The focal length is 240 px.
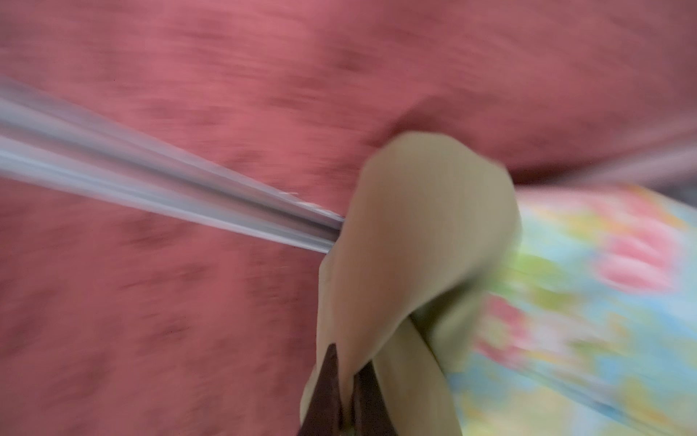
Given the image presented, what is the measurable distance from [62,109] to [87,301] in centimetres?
11.2

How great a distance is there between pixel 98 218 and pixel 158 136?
0.07 meters

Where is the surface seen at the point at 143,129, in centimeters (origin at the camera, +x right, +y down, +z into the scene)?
(-13.5, -5.4, 16.3)

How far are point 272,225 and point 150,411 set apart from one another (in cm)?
15.4

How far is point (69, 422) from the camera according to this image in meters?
0.14

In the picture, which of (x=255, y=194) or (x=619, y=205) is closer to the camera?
(x=619, y=205)

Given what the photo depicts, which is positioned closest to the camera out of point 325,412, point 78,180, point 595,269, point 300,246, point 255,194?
point 325,412

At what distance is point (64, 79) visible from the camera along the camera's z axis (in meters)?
0.13

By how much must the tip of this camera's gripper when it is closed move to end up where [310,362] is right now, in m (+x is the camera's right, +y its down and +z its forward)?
(-0.038, 0.097, 0.170)

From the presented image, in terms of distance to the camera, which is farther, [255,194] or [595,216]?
[255,194]

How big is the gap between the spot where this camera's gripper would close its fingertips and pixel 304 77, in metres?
0.12

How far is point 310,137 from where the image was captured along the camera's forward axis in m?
0.17

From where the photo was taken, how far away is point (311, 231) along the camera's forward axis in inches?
11.01

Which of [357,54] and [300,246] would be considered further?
[300,246]

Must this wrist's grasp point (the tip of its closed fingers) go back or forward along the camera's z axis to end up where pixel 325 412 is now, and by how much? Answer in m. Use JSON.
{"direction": "back", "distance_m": 0.032}

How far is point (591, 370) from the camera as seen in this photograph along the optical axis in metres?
0.13

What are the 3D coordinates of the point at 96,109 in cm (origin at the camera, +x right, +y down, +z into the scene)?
(-15.0, -6.0, 14.7)

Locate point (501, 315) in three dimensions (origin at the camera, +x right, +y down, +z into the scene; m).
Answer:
(0.107, 0.064, 0.168)

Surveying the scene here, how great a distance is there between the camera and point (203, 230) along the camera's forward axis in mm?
218

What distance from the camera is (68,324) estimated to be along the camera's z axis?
0.15 metres

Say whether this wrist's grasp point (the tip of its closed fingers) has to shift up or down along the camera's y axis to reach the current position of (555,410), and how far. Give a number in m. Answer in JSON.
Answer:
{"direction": "down", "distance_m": 0.054}

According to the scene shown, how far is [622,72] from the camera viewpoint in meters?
0.12

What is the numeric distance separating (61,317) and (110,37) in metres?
0.15

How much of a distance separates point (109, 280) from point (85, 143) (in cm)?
8.6

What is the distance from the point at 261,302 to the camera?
0.24m

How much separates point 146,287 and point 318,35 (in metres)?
0.20

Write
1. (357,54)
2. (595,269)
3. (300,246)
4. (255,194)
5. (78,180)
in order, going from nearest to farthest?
(357,54) → (595,269) → (78,180) → (255,194) → (300,246)
